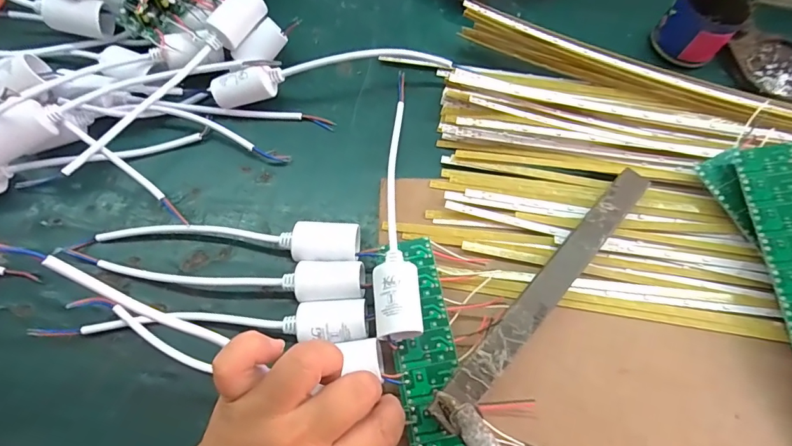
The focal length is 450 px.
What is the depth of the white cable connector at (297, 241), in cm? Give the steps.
Edges: (70, 247), (360, 247)
True size ≈ 20.2 cm
Size in the image = 360 - 70 = 290 px
Depth = focal length * true size / size in the image = 450 * 20.2 / 290 = 31.3 cm
